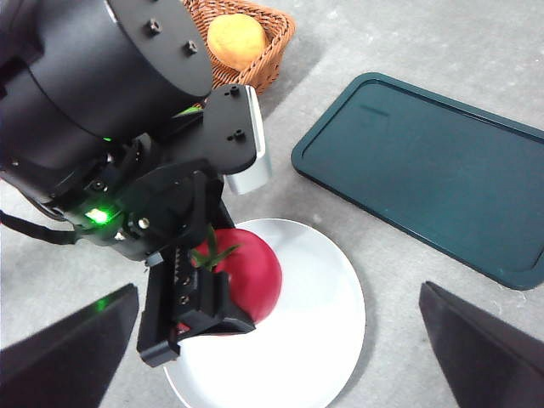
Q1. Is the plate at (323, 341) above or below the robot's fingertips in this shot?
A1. The plate at (323, 341) appears below the robot's fingertips in the shot.

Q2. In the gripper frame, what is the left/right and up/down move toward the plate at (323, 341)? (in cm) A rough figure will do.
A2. The gripper should go 4 centimeters right and 15 centimeters down.

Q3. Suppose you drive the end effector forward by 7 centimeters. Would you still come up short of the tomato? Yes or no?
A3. Yes.

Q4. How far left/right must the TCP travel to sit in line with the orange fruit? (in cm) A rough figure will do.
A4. Left 5 centimeters.

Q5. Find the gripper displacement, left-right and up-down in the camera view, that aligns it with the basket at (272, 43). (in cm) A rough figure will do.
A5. Left 1 centimeter, up 8 centimeters.

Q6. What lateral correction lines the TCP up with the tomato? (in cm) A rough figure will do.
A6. Left 2 centimeters.

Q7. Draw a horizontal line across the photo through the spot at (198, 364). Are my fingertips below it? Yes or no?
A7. No.

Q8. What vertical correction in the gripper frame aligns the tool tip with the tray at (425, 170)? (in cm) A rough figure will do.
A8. The TCP, moving up or down in gripper coordinates to center on the tray at (425, 170), needs to go 4 centimeters down.

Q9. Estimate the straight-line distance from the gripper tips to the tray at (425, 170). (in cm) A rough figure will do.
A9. 31 centimeters.

